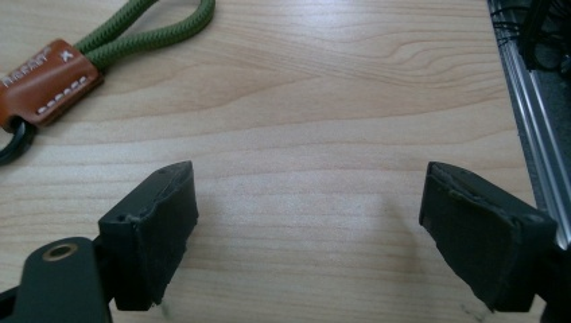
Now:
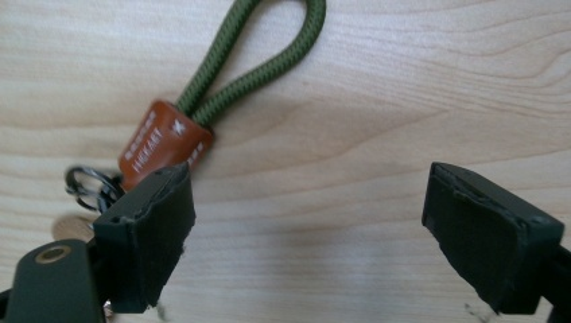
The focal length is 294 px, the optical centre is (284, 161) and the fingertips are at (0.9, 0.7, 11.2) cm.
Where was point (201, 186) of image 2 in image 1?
[74, 128]
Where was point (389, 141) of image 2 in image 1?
[269, 97]
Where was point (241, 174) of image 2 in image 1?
[120, 118]
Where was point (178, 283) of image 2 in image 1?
out of view
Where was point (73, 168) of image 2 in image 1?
out of view
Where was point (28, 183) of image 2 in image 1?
out of view
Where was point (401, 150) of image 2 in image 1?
[281, 104]
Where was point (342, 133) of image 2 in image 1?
[225, 89]
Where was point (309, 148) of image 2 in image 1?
[192, 99]
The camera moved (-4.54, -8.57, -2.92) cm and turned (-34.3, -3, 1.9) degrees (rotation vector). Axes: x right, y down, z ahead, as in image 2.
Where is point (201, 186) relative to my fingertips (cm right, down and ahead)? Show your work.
In image 1: (74, 128)
Lens distortion: small
Without the rotation = (74, 128) rotated by (34.3, 3, -1.9) degrees = (36, -75)
Shift in y = -75 - 186 = -261 px
Pixels from centre = -75 - 161 = -236 px
Depth = (focal length * move down - pixels from centre * move ahead) / shift = (294 * (-8.57) - (-236) * (-2.92)) / (-261) = (-2519.58 - 689.12) / (-261) = -3208.7 / (-261) = 12.3 cm
Right of the camera = (x - centre x) * depth / focal length = (201 - 284) * 12.3 / 294 = -3.5 cm
Down from the camera = (y - centre y) * depth / focal length = (186 - 161) * 12.3 / 294 = 1.0 cm
Offset = (right, down, depth) - fingertips = (-3.5, 1.0, 12.3) - (0.9, 0.7, 11.2) = (-4.4, 0.3, 1.1) cm
Between the fingers? maybe
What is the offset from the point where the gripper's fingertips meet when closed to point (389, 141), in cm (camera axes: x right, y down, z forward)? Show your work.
In image 1: (269, 97)
Lens distortion: small
Without the rotation = (269, 97) rotated by (34.3, 3, -1.9) degrees = (275, -149)
Shift in y = -149 - 141 = -290 px
Pixels from centre = -149 - 161 = -310 px
Depth = (focal length * move down - pixels from centre * move ahead) / shift = (294 * (-8.57) - (-310) * (-2.92)) / (-290) = (-2519.58 - 905.2) / (-290) = -3424.78 / (-290) = 11.8 cm
Right of the camera = (x - centre x) * depth / focal length = (389 - 284) * 11.8 / 294 = 4.2 cm
Down from the camera = (y - centre y) * depth / focal length = (141 - 161) * 11.8 / 294 = -0.8 cm
Offset = (right, down, depth) - fingertips = (4.2, -0.8, 11.8) - (0.9, 0.7, 11.2) = (3.3, -1.5, 0.6) cm
Between the fingers? maybe
